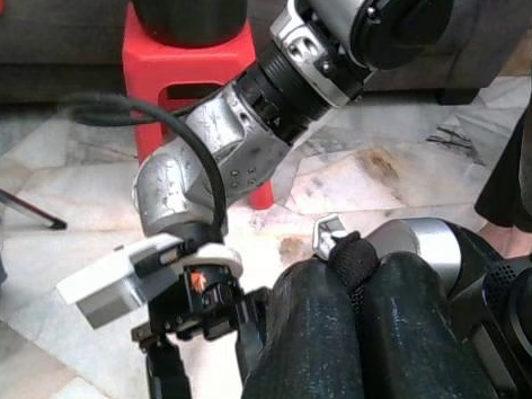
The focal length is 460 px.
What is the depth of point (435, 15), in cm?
24.5
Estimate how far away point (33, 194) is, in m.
1.186
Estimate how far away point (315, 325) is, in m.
0.068
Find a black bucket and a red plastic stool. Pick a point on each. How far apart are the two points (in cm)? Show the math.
Black bucket: at (180, 12), depth ≈ 85.8 cm
Red plastic stool: at (156, 67), depth ≈ 91.3 cm
Gap across the image ≈ 10.4 cm
Depth gap = 91.3 - 85.8 = 5.5 cm
Distance = √(gap across the image² + depth gap²) = √(10.4² + 5.5²) = 11.8 cm
